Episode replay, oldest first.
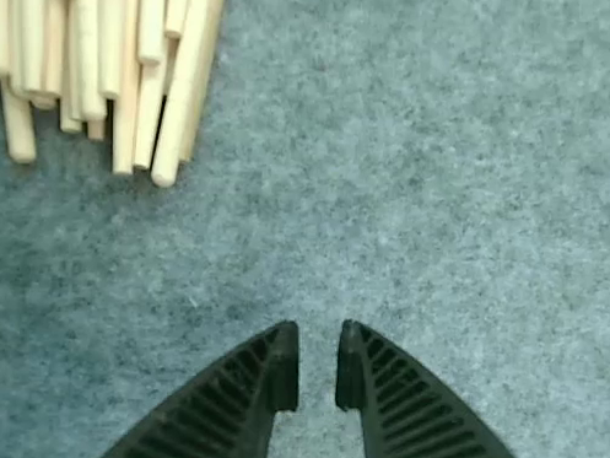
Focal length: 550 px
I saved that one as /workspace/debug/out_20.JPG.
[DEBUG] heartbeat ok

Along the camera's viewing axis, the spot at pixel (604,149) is 15.1 cm out.
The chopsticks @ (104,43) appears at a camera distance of 12.9 cm.
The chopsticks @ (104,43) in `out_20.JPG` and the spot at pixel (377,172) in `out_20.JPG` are 7.1 cm apart.
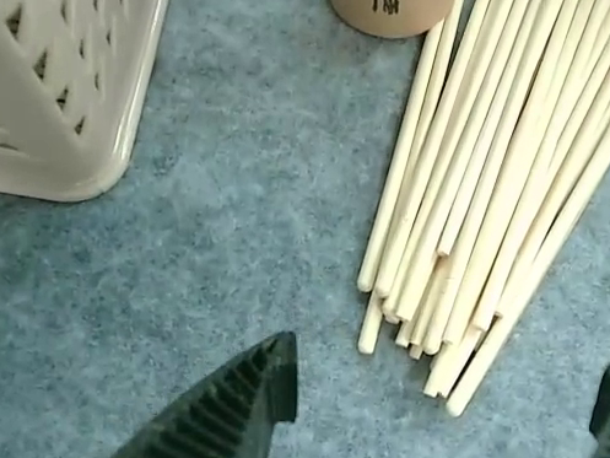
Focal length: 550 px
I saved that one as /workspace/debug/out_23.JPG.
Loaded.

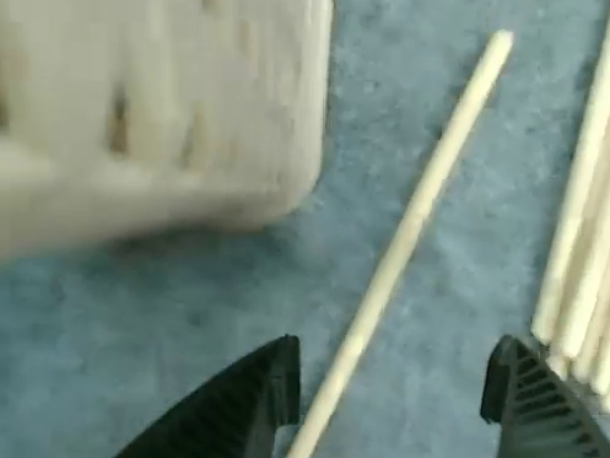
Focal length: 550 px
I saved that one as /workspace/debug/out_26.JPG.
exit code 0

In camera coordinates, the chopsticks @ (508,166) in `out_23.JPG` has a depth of 19.5 cm.
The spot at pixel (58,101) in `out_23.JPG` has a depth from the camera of 15.0 cm.
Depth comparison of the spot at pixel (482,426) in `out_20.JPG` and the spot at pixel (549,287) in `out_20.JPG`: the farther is the spot at pixel (549,287) in `out_20.JPG`.
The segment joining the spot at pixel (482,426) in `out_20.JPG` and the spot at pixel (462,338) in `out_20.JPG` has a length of 5.2 cm.
